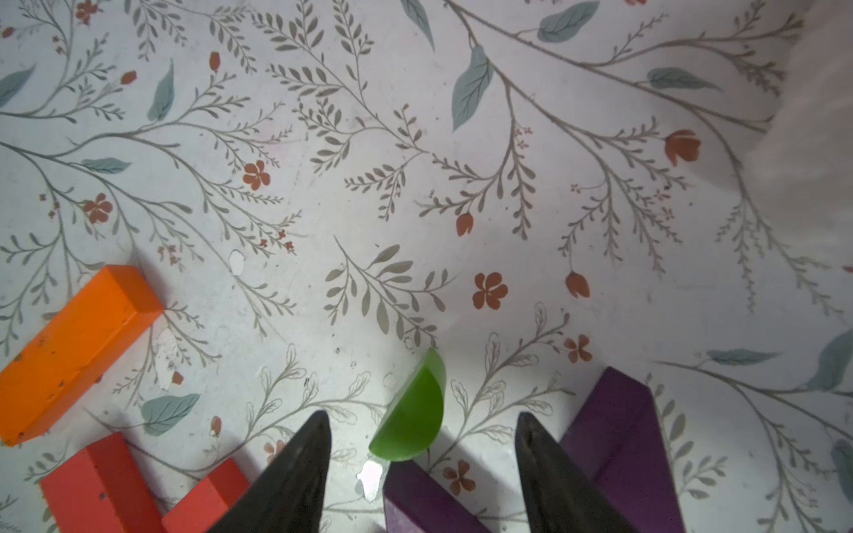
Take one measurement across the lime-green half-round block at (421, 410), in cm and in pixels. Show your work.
Actual span ~ 2.0 cm
Edge pixels: (394, 396), (442, 421)
Span in pixels = sqrt((442 - 394)**2 + (421 - 396)**2) = 54 px
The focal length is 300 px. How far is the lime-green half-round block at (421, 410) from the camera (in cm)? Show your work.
Distance from the camera = focal length * actual span / span in pixels = 300 * 2.0 / 54 = 11.1 cm
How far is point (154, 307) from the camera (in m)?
0.148
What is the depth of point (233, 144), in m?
0.156
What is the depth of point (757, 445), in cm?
12.4
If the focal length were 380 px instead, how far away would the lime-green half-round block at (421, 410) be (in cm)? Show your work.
Distance from the camera = focal length * actual span / span in pixels = 380 * 2.0 / 54 = 14.1 cm
